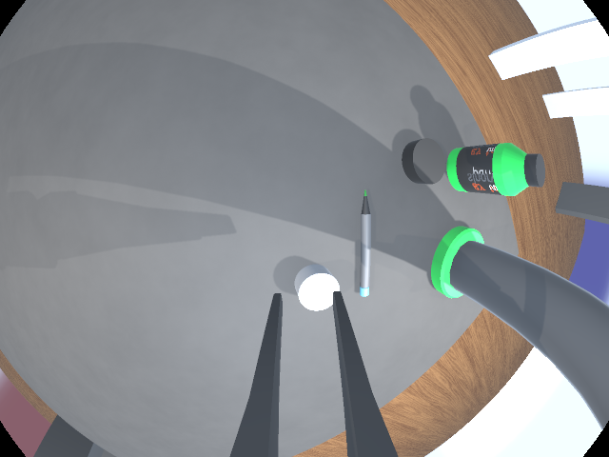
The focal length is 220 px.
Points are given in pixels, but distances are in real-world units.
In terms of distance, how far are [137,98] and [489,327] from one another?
2.271 m

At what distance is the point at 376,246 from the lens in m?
0.211

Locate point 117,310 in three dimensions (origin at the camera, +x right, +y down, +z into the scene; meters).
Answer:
(-0.203, 0.089, 0.172)

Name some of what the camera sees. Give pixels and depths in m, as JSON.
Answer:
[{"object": "cylinder", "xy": [316, 287], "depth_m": 0.180}, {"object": "pen", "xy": [365, 248], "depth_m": 0.199}, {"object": "bottle", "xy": [495, 169], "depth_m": 0.148}, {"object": "cap", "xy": [423, 161], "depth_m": 0.185}]

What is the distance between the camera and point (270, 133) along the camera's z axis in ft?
0.571

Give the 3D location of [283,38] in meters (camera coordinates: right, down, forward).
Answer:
(-0.020, -0.178, 0.157)

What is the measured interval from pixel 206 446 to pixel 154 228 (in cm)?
38.9

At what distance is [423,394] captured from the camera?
1275 mm

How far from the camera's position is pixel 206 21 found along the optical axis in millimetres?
137

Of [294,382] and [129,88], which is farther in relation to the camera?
[294,382]

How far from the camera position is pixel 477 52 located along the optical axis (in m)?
0.840

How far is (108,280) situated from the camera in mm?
165

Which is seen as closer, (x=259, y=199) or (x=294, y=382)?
(x=259, y=199)

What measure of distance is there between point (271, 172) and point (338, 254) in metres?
0.095

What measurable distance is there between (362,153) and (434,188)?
9.5 cm

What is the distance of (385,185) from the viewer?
0.662ft

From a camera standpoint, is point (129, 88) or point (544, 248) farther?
point (544, 248)

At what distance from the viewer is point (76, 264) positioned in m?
0.153
